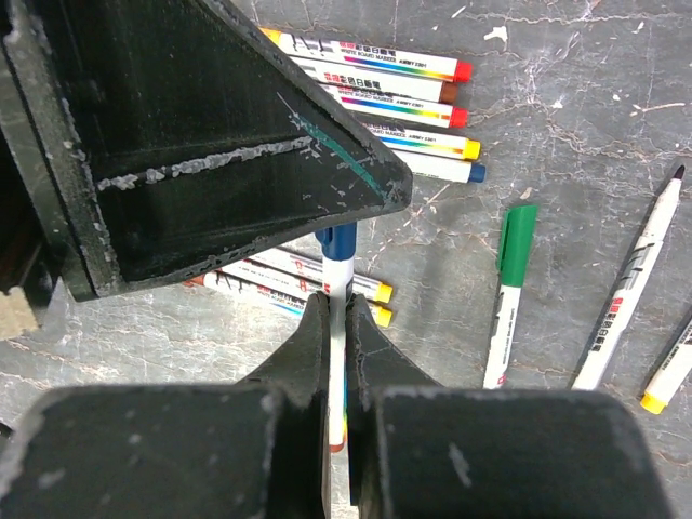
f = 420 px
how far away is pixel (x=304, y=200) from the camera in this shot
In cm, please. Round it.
11 cm
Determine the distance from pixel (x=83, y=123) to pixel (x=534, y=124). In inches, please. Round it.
8 in
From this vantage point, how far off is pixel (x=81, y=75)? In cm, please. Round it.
7 cm
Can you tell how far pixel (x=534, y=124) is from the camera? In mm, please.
210 mm
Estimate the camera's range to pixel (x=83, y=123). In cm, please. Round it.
7 cm
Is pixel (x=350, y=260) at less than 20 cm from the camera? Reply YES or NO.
YES
